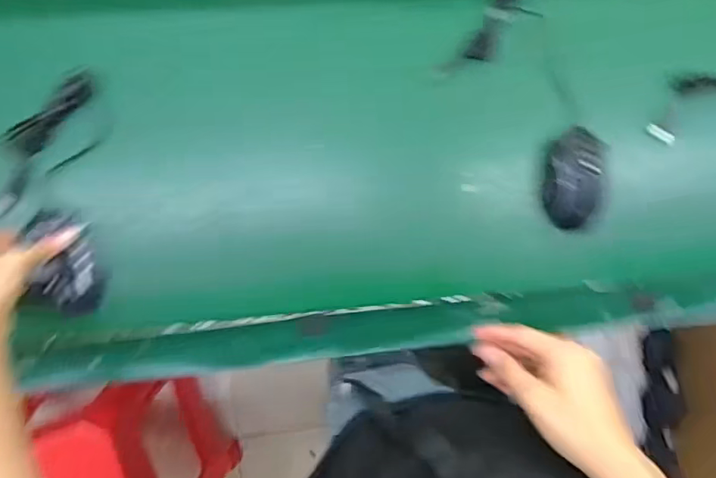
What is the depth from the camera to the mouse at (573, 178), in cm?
59.6
